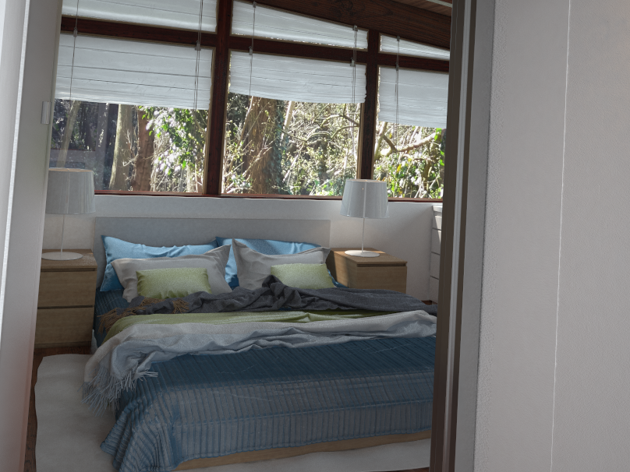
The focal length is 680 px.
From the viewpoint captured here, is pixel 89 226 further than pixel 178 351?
Yes

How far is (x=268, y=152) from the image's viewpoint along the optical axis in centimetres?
564

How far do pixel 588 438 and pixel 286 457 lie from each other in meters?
2.17

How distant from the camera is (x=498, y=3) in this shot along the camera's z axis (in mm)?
1423

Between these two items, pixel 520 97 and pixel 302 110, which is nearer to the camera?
pixel 520 97

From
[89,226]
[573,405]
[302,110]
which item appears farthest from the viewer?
[302,110]

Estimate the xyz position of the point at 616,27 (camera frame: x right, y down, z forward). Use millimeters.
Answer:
(523, -356, 1134)

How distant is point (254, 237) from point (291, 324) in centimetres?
161

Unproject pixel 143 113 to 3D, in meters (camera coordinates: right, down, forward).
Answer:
(-1.34, -0.94, 5.21)

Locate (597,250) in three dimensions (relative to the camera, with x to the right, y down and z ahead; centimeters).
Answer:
(49, 2, 121)

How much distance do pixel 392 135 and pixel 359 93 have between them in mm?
512

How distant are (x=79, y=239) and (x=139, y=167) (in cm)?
69

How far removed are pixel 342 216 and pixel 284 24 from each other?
1696 mm

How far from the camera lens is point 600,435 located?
1.24 m

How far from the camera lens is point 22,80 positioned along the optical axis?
3.51ft

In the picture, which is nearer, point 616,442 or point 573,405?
point 616,442

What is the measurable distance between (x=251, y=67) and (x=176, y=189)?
3.76ft

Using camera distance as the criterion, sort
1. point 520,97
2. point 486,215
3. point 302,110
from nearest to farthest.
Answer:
point 520,97 → point 486,215 → point 302,110

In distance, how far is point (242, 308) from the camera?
4216 millimetres

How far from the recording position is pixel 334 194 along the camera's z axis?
5.92m

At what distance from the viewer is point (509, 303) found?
144cm

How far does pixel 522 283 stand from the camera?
1399mm

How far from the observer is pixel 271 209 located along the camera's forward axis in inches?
220
